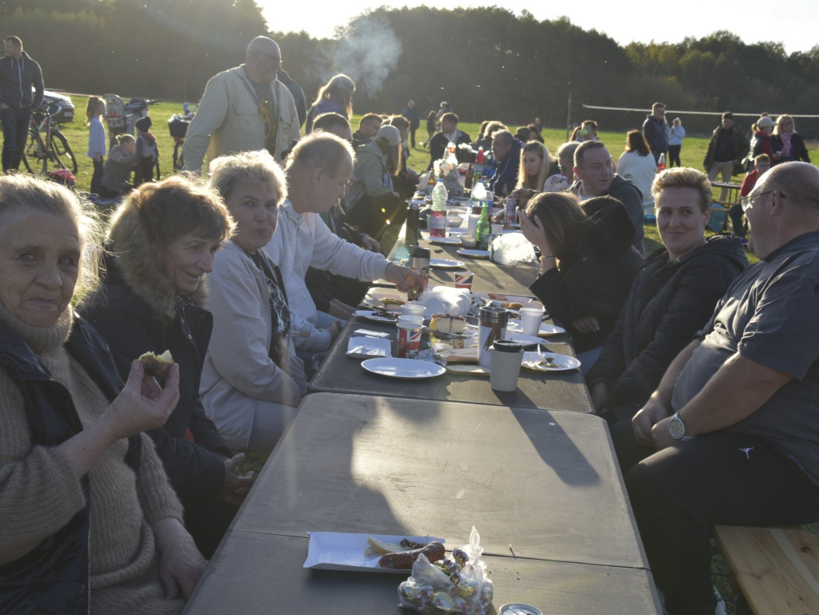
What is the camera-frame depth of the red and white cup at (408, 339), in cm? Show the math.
Edges: (409, 320), (409, 358)
Real size parallel to the image plane ≈ 14.0 cm
Size in the image = 358 - 320 = 38 px
Focal length ≈ 770 px
Depth = focal length × real size / size in the image = 770 × 14.0 / 38 = 283.7 cm
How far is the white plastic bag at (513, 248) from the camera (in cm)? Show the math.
Edges: (489, 249), (534, 249)
Real size parallel to the image plane ≈ 30.2 cm
Size in the image = 534 - 489 = 45 px
Depth = focal length × real size / size in the image = 770 × 30.2 / 45 = 516.8 cm
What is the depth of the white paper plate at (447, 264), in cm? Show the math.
Edges: (429, 263), (465, 266)
Real size parallel to the image plane ≈ 22.3 cm
Size in the image = √((465 - 429)² + (266 - 263)²) = 36 px
Depth = focal length × real size / size in the image = 770 × 22.3 / 36 = 477.0 cm
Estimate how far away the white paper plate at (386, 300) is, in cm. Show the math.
Edges: (364, 297), (407, 300)
Real size parallel to the image plane ≈ 21.8 cm
Size in the image = √((407 - 364)² + (300 - 297)²) = 43 px
Depth = focal length × real size / size in the image = 770 × 21.8 / 43 = 390.4 cm
